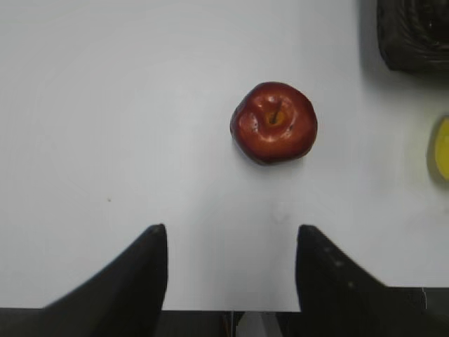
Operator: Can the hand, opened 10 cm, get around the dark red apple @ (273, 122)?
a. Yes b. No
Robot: a
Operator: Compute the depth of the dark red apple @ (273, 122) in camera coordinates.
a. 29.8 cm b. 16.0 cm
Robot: a
